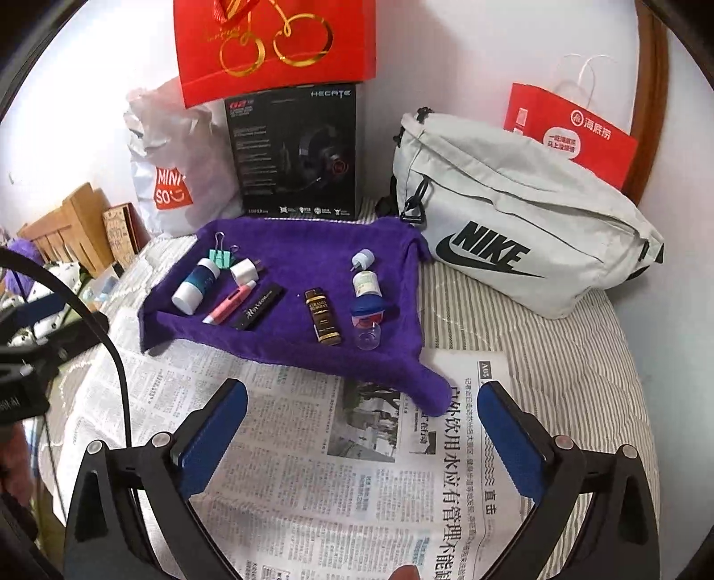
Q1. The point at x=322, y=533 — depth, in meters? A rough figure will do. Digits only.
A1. 0.16

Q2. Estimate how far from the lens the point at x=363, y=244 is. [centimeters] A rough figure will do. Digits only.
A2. 38

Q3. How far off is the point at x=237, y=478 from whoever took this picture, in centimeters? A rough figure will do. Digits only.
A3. 19

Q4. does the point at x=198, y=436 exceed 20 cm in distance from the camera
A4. no

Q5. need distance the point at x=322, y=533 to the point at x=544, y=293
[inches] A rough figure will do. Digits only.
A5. 14

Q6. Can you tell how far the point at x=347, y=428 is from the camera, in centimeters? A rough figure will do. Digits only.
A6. 23

